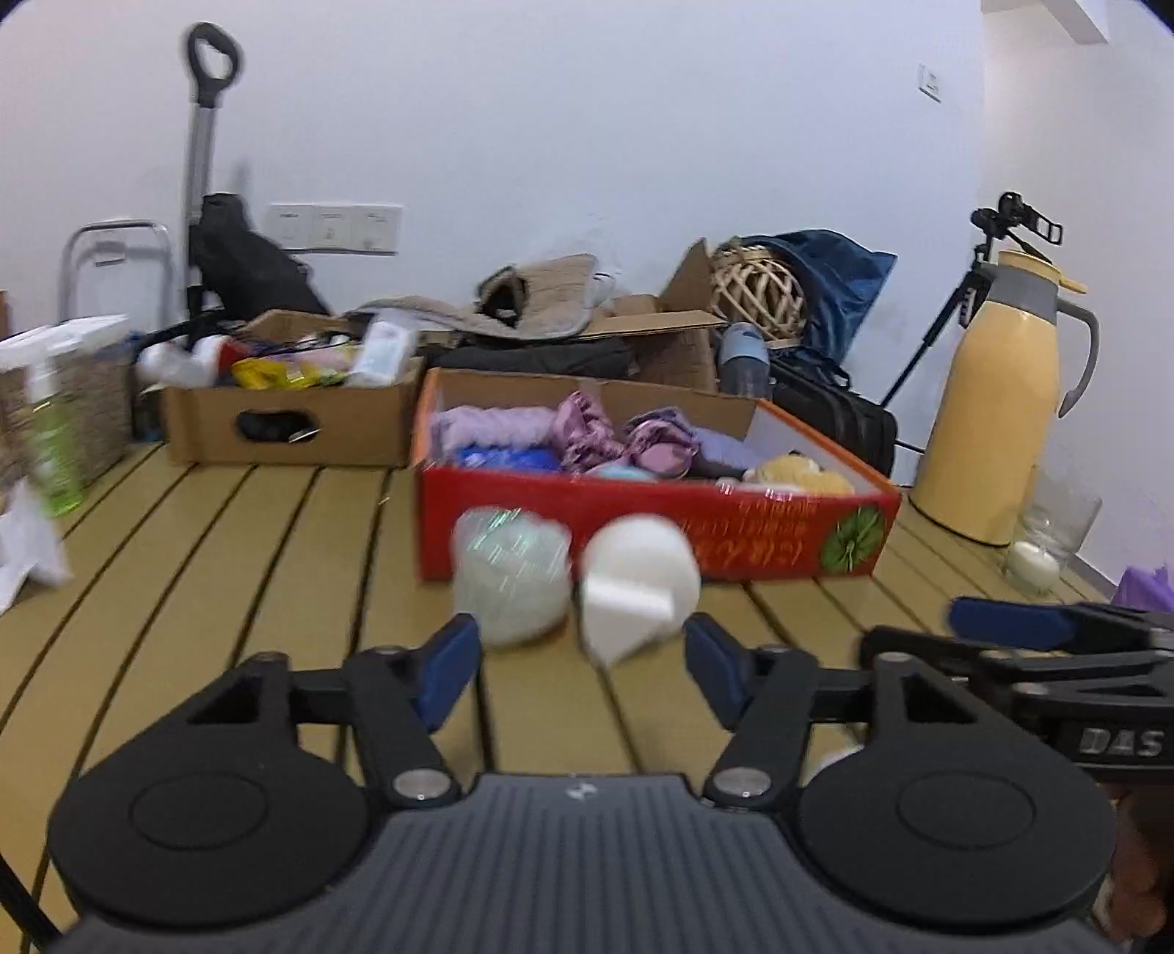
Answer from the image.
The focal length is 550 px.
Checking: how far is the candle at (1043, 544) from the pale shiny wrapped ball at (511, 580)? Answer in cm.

47.4 cm

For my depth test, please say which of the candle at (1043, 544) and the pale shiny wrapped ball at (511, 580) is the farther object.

the candle

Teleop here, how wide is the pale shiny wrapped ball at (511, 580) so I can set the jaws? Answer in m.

0.054 m

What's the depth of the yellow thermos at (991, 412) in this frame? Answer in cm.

43.3 cm

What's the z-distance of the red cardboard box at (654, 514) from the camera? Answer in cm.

29.8 cm

